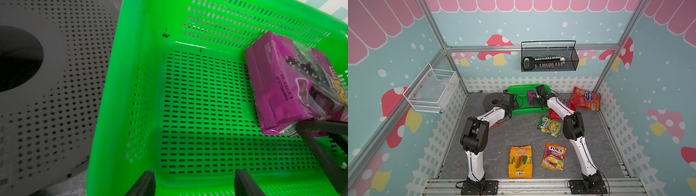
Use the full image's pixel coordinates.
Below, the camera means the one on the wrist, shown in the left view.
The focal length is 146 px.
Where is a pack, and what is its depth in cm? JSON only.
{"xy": [293, 88], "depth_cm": 19.7}
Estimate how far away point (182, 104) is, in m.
0.214
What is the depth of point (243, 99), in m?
0.248
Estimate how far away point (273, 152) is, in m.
0.233
